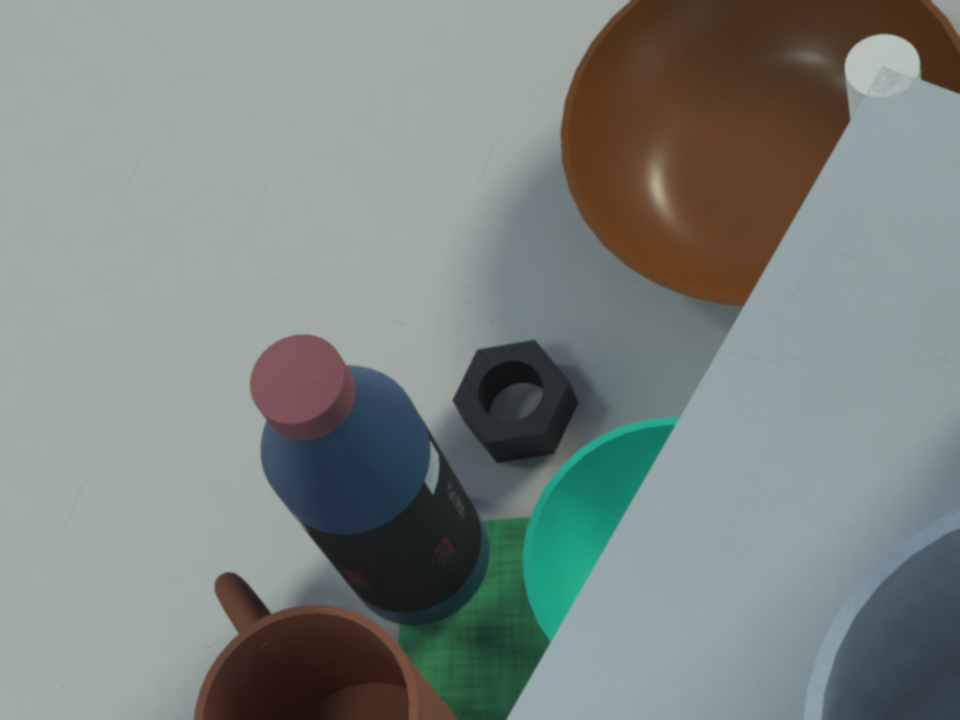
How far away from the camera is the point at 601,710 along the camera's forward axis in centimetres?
46.7

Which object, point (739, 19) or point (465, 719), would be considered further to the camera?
point (739, 19)

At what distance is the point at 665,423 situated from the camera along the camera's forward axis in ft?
2.545

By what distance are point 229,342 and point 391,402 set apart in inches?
7.20

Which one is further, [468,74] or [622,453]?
[468,74]

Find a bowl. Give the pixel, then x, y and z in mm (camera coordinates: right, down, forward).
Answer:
(721, 126), at (95, -91, 855)

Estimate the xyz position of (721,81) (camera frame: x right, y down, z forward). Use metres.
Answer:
(0.095, -0.110, 0.861)

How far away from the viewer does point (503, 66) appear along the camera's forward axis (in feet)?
2.932

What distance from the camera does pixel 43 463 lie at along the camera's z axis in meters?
0.860

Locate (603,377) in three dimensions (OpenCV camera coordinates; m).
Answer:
(0.047, 0.007, 0.825)

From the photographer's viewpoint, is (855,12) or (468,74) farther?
(468,74)

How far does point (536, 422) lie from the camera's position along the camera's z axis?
800 mm

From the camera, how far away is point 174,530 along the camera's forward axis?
0.836 m

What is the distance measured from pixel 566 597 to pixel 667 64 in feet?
0.724

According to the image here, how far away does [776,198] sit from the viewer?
83.7cm

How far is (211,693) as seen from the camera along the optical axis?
0.716m

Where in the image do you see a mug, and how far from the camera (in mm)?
(310, 666), 761 mm

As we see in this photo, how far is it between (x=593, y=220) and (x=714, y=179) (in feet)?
0.213

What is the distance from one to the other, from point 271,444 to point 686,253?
0.684 feet
